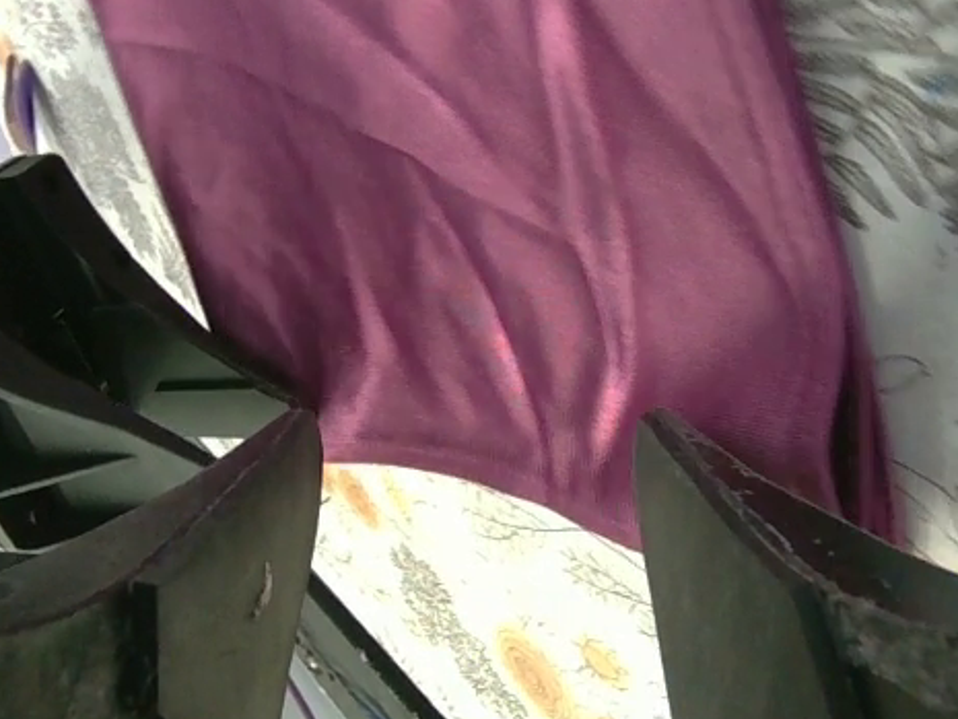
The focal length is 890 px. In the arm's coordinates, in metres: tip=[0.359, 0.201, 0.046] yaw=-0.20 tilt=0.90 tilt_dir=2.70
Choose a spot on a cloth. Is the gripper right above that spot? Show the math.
Cloth: pixel (437, 11)
Spot straight below the gripper: (626, 335)
Error right in the image ≈ -0.055 m
Error up in the image ≈ 0.045 m
Image right, in the arm's axes = (cos(yaw), sin(yaw)) = (cos(-0.20), sin(-0.20)) = (0.980, -0.199)
Image up, in the arm's axes = (-sin(yaw), cos(yaw)) = (0.199, 0.980)
Move = error right · image right + error up · image up = -0.055 · (0.980, -0.199) + 0.045 · (0.199, 0.980) = (-0.045, 0.055) m
Target = tip + move = (0.359, 0.201) + (-0.045, 0.055) = (0.314, 0.256) m
Length of the move = √((-0.045)² + 0.055²) = 0.071 m
Lined up (within 0.02 m)? 0.071 ≥ 0.02, so no
